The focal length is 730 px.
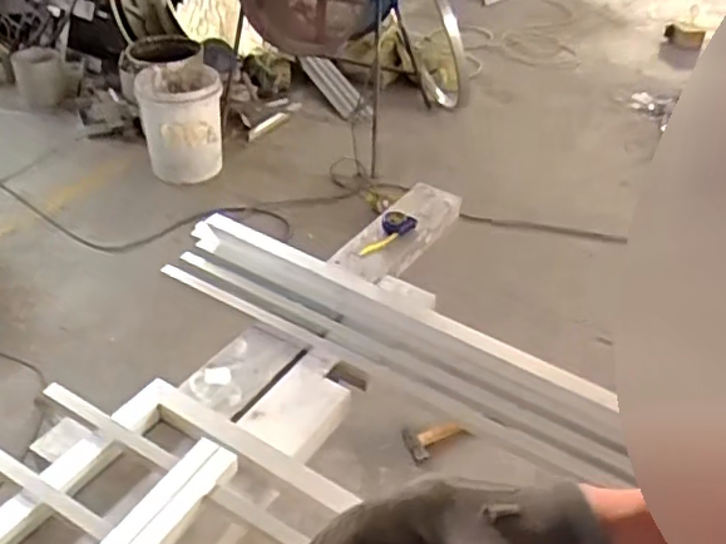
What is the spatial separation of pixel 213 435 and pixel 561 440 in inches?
23.29

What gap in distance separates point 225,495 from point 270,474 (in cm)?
9.0

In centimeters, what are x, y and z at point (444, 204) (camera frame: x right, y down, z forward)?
(19.2, -15.8, 173.3)

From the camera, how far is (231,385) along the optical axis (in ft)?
4.332

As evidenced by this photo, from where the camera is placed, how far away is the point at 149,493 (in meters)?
1.063

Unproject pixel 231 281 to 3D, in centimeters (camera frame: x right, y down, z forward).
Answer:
(-27.1, 1.9, 151.1)

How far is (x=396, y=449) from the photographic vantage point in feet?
6.014

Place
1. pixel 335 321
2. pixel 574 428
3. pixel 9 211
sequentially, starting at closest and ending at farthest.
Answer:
pixel 574 428
pixel 335 321
pixel 9 211

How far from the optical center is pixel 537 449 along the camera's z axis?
4.144 ft

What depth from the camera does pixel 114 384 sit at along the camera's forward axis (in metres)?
2.113

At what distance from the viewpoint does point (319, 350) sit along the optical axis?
1.380 metres

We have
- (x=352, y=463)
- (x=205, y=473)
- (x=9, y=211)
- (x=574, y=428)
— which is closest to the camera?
(x=205, y=473)

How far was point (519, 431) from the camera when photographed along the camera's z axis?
126.5cm

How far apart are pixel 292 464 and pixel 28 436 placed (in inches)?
39.47

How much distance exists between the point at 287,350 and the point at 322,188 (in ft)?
4.847

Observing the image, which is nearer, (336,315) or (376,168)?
(336,315)

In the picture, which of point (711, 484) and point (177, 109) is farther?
point (177, 109)

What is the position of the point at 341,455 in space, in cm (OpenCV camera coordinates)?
(-5.2, 44.8, 179.3)

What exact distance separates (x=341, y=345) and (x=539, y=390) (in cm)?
36.8

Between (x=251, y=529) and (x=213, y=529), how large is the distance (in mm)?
66

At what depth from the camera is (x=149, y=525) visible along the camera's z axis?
1.042 m

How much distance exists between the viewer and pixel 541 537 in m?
0.410

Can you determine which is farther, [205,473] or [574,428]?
[574,428]
